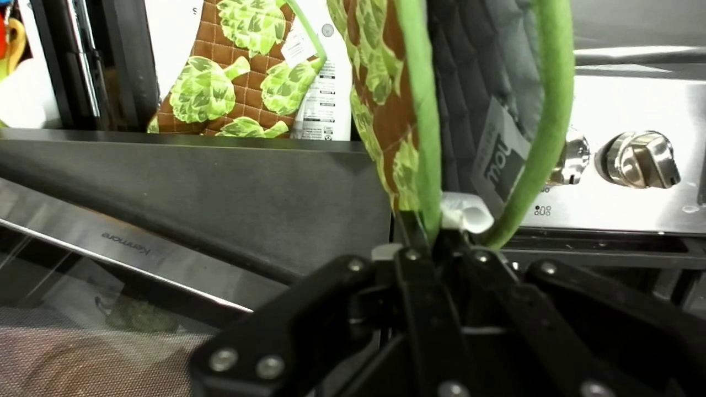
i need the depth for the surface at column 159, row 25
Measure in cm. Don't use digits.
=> Forty-nine centimetres.
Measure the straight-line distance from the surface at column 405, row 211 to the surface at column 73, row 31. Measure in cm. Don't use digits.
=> Fifty centimetres.
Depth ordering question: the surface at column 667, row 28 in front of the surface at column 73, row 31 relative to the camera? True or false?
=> False.
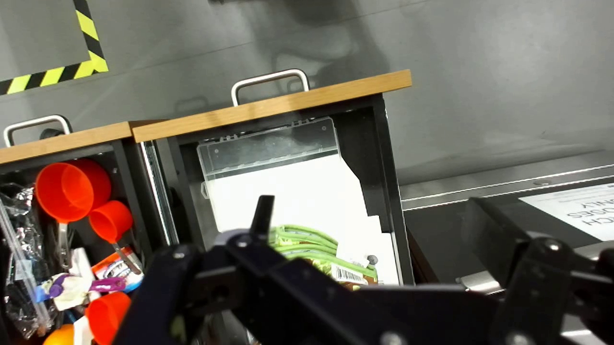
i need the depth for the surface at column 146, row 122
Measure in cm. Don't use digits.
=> Forty-seven centimetres.
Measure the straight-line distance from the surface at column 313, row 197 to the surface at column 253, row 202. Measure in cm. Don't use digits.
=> Nine centimetres.
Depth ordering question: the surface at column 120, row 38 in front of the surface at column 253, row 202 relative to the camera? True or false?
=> False.
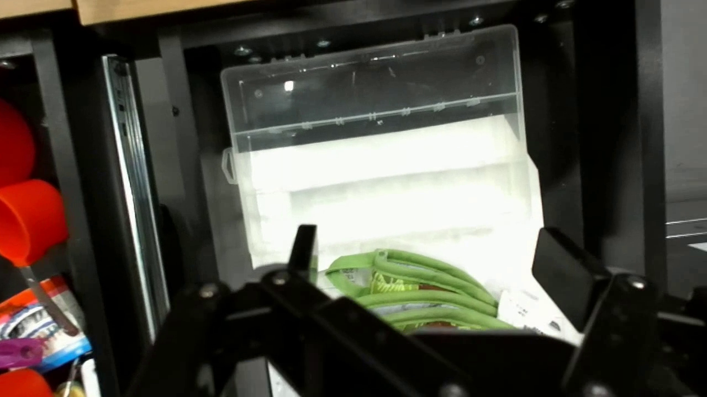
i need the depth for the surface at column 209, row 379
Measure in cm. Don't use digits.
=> Eight centimetres.
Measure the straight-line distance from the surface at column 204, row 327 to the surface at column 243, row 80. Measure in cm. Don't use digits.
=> Twenty-two centimetres.
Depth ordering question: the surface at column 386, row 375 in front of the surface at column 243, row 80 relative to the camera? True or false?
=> True.
